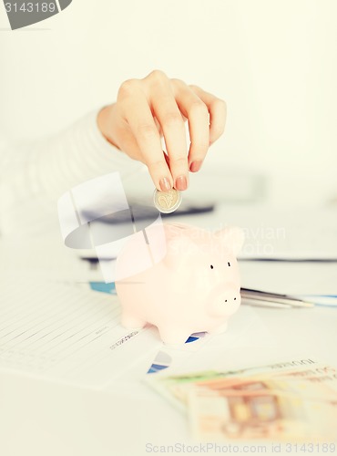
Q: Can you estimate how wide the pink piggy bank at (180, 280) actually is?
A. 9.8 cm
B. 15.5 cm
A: A.
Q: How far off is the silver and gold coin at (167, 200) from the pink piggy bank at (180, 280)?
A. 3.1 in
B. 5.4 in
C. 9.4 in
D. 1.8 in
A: A.
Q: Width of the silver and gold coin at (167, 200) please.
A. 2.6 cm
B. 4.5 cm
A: A.
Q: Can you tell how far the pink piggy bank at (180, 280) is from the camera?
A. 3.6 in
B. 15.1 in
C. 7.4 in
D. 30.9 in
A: D.
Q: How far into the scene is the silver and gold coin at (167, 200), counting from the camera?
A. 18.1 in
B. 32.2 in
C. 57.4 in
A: B.
